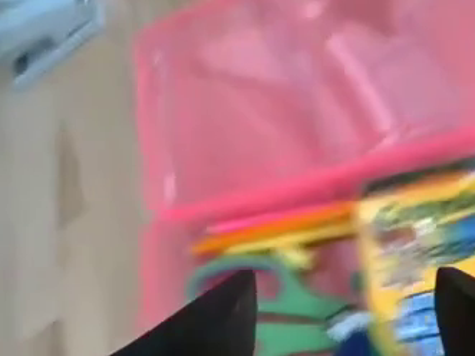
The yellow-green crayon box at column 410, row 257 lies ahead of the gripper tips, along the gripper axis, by 8 cm.
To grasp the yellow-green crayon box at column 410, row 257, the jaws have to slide right.
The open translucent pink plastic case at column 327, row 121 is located 18 cm from the end effector's fingertips.
